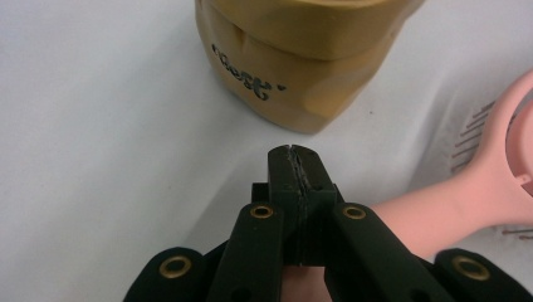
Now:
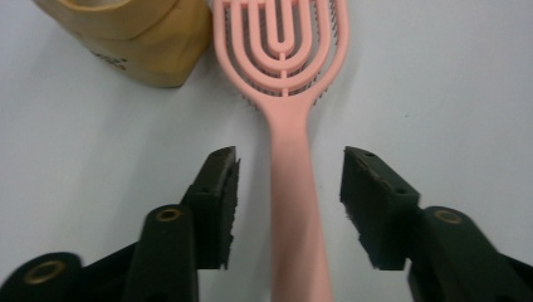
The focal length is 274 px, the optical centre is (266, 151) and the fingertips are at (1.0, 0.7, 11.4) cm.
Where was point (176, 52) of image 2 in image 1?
[345, 93]
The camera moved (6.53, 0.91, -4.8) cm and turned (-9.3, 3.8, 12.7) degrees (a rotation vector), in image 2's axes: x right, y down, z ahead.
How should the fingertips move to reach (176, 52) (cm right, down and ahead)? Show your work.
Match in image 1: (345, 93)
Lens distortion: small
With the camera's turn undone = (345, 93) rotated by (9.3, -3.8, -12.7) degrees = (309, 31)
Disparity in x = 309 - 176 = 133 px
Pixels from centre = 309 - 266 = 43 px
Depth = (focal length · move right - pixels from centre · move ahead) / disparity = (274 · 6.53 - 43 · (-4.8)) / 133 = (1789.22 - (-206.4)) / 133 = 1995.62 / 133 = 15.0 cm
Right of the camera = (x - centre x) · depth / focal length = (176 - 266) · 15.0 / 274 = -4.9 cm
Down from the camera = (y - centre y) · depth / focal length = (52 - 151) · 15.0 / 274 = -5.4 cm
From the fingertips = (right, down, depth) - fingertips = (-4.9, -5.4, 15.0) - (1.0, 0.7, 11.4) = (-5.9, -6.1, 3.6) cm
Between the fingers? no
